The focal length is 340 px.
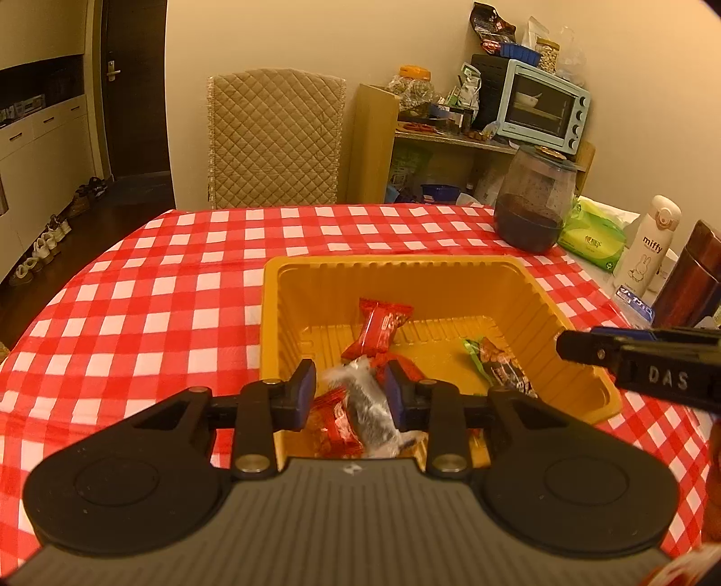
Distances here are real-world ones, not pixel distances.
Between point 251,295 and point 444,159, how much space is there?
1.227m

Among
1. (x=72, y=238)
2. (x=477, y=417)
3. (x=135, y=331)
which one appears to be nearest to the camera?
(x=477, y=417)

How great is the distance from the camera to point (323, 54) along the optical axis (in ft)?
3.285

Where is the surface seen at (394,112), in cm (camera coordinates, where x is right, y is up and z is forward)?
(11.8, 47.5, 83.8)

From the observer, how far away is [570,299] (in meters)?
0.407

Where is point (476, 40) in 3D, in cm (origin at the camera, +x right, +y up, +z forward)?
(51.0, 99.7, 103.8)

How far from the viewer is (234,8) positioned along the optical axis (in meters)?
0.823

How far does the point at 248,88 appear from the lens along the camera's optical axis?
853mm

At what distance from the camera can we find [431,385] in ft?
0.329

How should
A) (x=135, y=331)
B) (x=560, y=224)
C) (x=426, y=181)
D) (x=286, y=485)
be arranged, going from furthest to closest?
(x=426, y=181) > (x=560, y=224) > (x=135, y=331) > (x=286, y=485)

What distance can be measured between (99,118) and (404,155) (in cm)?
259.6

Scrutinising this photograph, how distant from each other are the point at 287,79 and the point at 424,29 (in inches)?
23.71

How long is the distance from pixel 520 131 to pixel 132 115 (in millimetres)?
2840

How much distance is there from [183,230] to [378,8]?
3.617 feet

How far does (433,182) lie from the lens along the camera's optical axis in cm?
137.0

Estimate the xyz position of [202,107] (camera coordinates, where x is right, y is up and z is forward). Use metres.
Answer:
(-0.545, 0.648, 1.021)

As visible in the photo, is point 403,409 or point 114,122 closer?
point 403,409

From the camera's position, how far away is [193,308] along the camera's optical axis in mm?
325

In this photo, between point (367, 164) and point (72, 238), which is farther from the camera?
point (72, 238)

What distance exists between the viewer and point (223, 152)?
3.044ft

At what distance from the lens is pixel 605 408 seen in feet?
0.631

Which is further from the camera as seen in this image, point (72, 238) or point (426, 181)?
point (72, 238)

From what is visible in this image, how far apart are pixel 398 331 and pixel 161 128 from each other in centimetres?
285.4
